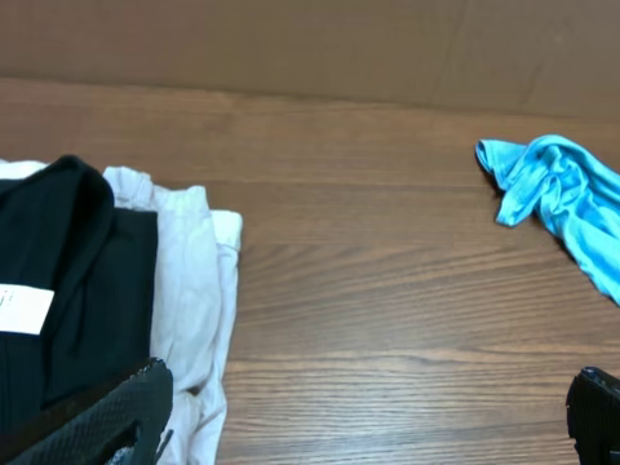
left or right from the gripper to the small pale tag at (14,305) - Left.
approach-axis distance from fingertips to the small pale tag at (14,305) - 12.3 cm.
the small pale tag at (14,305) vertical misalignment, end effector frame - 6.9 cm down.
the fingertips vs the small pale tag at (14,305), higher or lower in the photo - Lower.
